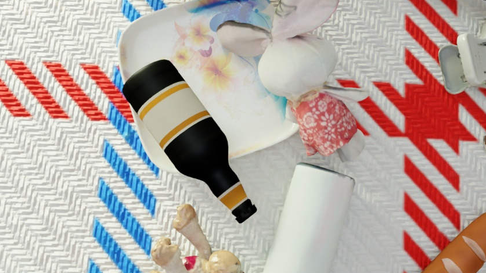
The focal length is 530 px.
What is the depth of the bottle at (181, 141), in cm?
54.2
